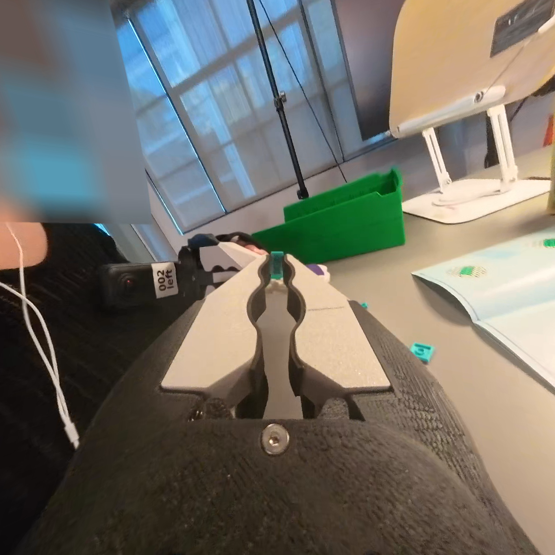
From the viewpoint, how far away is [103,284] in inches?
8.50

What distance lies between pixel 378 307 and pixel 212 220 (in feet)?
10.060

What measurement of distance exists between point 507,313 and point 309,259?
0.308 metres

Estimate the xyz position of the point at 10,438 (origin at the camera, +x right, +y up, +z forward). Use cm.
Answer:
(-16.1, -9.7, 14.0)

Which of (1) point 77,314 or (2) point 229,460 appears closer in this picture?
(2) point 229,460

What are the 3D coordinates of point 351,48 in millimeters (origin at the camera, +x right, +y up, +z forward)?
(347, 1065, 1084)

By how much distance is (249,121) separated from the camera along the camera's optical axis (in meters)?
2.559

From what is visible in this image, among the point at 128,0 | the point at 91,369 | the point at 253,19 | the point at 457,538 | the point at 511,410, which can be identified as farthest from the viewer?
the point at 128,0

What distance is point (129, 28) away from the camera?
7.675 ft

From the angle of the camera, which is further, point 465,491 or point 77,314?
point 77,314

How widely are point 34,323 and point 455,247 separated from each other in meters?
0.470

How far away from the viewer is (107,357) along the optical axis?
20.6cm

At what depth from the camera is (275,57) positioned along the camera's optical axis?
2.303 m

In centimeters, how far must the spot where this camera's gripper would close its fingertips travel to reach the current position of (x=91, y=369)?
18.0

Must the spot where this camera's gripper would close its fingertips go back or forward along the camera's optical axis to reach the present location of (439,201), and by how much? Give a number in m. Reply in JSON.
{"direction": "forward", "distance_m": 0.329}

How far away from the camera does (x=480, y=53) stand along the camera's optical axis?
33.1 cm

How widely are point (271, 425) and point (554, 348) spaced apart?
0.753 ft

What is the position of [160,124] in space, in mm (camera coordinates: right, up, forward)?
(-1346, 1758, 2680)

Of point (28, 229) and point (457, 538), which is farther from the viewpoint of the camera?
point (28, 229)

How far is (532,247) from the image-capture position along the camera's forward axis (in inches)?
9.57

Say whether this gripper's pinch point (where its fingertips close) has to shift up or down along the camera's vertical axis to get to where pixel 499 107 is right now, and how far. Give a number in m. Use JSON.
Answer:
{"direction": "up", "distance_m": 0.240}

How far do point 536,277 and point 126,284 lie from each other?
38.3 centimetres

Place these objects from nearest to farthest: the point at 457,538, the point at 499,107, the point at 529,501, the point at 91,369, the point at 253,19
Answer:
the point at 457,538 < the point at 529,501 < the point at 91,369 < the point at 499,107 < the point at 253,19

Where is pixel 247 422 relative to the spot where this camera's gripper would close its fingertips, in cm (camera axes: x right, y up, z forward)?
(-0.6, -4.6, -10.0)

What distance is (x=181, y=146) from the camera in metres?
2.753

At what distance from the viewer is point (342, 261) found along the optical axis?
17.35 inches

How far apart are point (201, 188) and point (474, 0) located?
2.967 m
